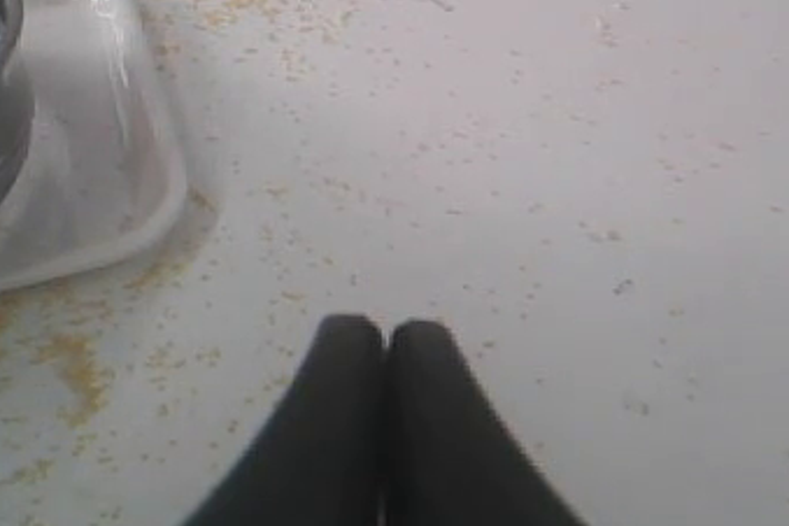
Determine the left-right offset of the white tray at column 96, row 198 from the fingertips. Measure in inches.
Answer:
left 3.7
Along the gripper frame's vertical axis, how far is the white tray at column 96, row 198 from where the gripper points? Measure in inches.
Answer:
down 3.8
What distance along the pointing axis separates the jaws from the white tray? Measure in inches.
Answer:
10.0
